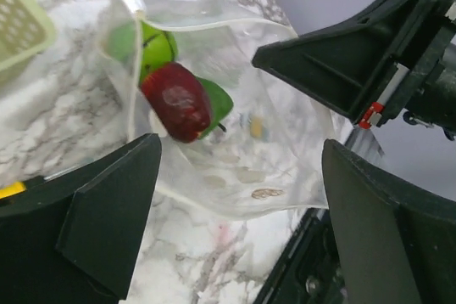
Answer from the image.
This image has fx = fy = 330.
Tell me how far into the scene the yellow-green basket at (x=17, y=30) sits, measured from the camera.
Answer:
roughly 30.4 cm
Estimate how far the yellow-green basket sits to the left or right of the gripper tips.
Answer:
21.1 cm left
